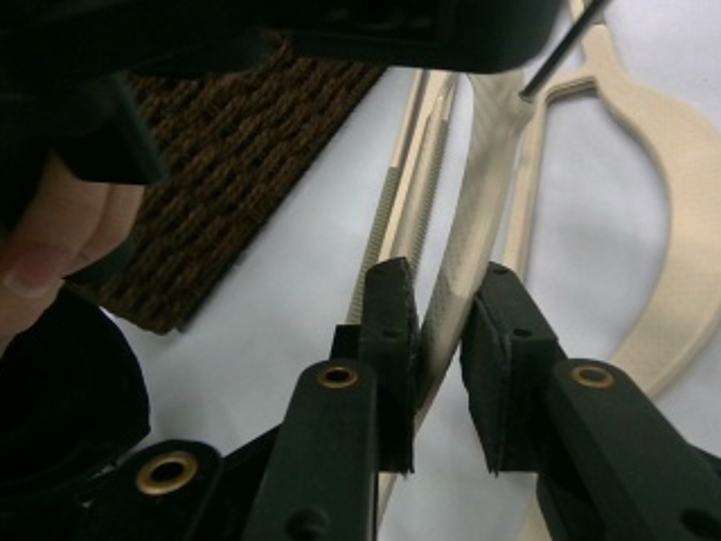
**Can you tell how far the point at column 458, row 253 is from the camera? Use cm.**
Around 8.6 centimeters

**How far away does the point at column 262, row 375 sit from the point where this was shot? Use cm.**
Around 23.0 centimeters

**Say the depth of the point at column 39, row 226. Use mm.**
Around 113 millimeters

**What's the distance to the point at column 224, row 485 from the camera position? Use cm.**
Around 6.1 centimeters

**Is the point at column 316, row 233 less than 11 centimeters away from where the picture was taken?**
No

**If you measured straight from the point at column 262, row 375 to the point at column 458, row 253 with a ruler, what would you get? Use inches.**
Around 6.5 inches

